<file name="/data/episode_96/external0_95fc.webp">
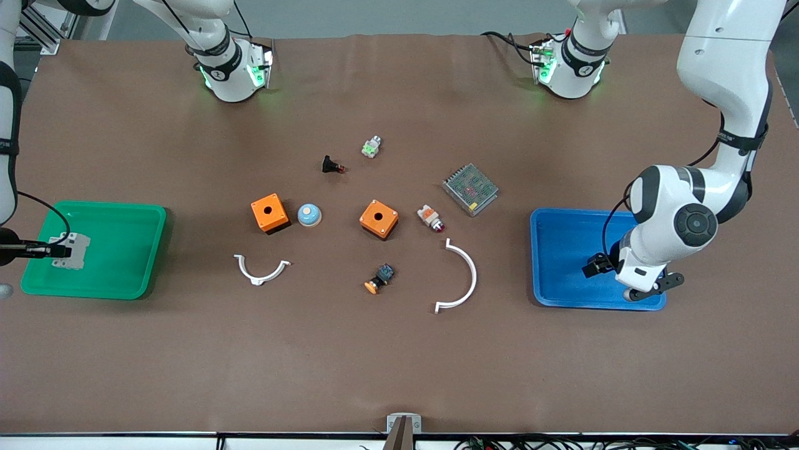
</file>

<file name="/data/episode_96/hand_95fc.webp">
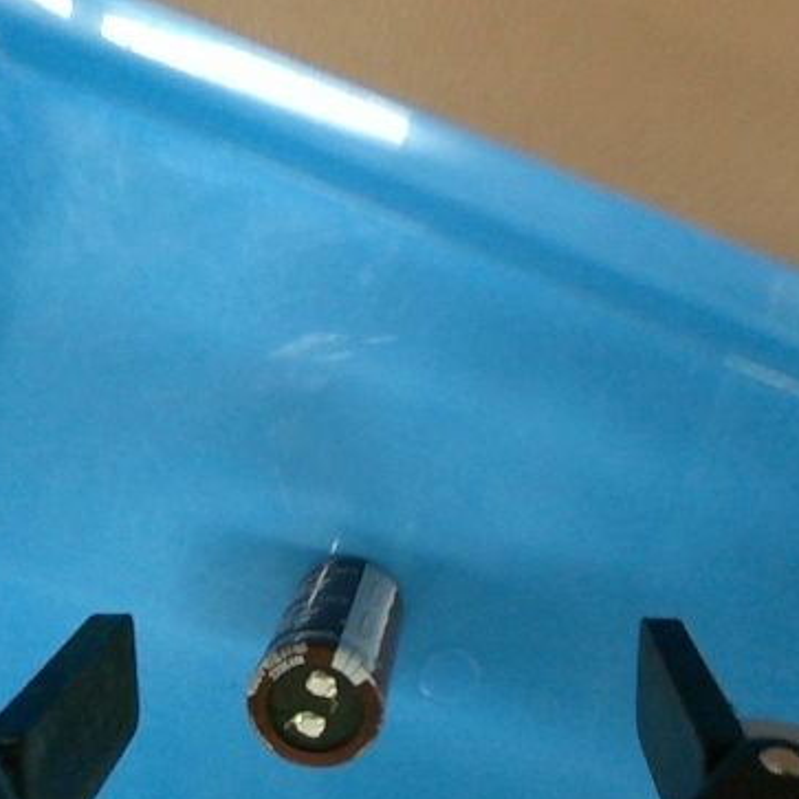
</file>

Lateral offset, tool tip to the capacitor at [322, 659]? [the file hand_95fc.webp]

Left: 0.6 inches.

